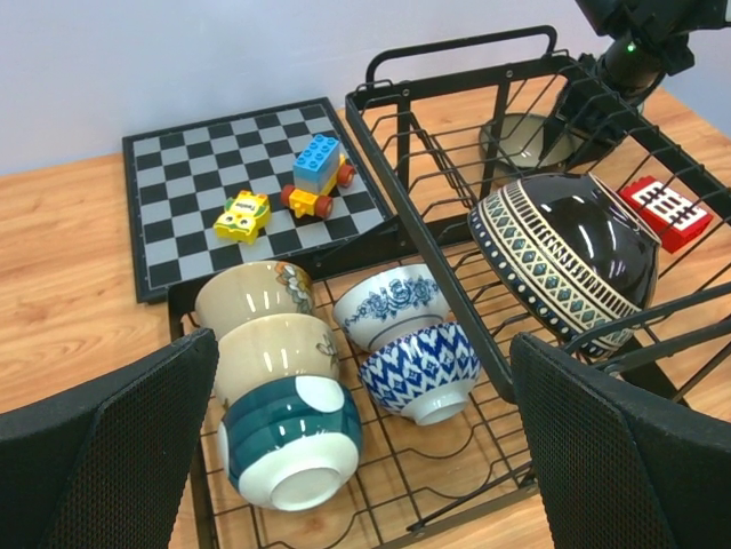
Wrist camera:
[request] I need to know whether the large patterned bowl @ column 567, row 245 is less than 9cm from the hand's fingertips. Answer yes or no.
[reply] No.
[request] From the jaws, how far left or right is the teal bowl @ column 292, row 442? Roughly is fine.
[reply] Left: 5cm.
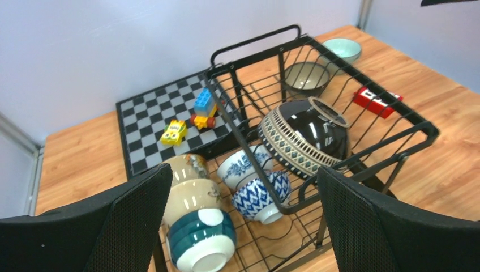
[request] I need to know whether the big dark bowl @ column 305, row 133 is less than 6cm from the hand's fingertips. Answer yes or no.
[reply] No.
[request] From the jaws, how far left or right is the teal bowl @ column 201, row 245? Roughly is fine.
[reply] Left: 6cm.
